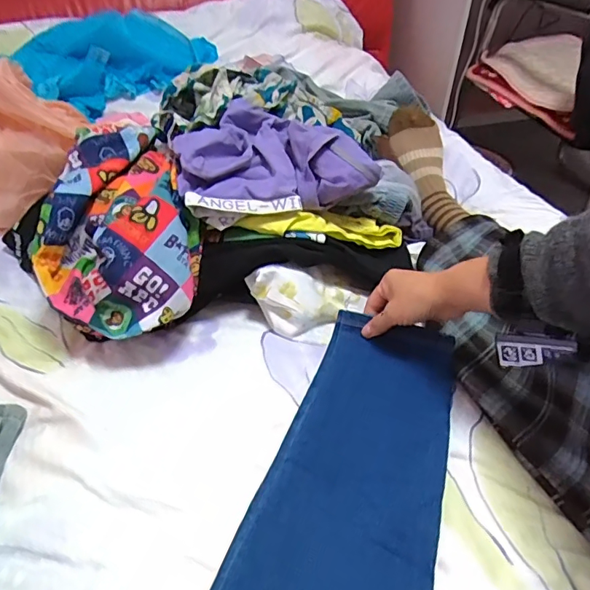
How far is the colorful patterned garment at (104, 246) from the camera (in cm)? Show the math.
Endpoints: (115, 131), (115, 340)
Real size ≈ 24.2 cm
Size in pixels = 340 - 131 = 209 px
Focal length ≈ 500 px
Depth = focal length × real size / size in pixels = 500 × 24.2 / 209 = 57.9 cm
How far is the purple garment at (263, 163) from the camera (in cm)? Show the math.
Endpoints: (174, 153), (376, 162)
Real size ≈ 24.3 cm
Size in pixels = √((376 - 174)² + (162 - 153)²) = 202 px
Depth = focal length × real size / size in pixels = 500 × 24.3 / 202 = 60.1 cm
